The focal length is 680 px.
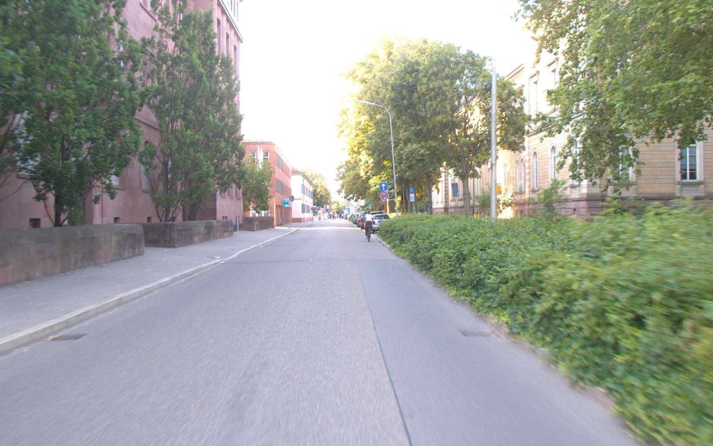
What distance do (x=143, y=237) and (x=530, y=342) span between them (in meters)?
18.1

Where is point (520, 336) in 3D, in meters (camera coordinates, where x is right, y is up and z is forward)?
(1.97, -1.31, 8.21)

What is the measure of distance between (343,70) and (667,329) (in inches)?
2497

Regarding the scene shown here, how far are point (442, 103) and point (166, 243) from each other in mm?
12795

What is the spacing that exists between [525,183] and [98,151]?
51.9m

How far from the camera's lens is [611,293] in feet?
20.3

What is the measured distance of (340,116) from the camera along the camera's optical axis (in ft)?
225

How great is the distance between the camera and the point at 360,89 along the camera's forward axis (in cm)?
6236

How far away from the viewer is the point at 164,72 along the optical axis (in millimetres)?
38105

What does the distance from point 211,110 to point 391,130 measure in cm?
2273

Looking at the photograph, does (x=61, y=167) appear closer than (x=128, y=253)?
Yes

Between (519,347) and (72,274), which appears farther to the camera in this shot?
(72,274)

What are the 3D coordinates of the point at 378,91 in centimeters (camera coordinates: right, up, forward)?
(199, 1146, 6199)

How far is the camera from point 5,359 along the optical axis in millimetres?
8148

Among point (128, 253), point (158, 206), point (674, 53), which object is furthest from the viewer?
point (158, 206)

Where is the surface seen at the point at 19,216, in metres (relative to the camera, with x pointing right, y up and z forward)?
(-10.23, 0.19, 20.58)

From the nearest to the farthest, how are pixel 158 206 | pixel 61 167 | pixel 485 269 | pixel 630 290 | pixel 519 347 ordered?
pixel 630 290 → pixel 519 347 → pixel 485 269 → pixel 61 167 → pixel 158 206

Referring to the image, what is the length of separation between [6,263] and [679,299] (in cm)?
1267

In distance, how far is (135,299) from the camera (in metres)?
13.4

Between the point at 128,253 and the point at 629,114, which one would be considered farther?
the point at 629,114

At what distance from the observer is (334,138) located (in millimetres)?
71924

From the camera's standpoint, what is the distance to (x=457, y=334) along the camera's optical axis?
9.10m

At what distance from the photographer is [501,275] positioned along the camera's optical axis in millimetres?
11001
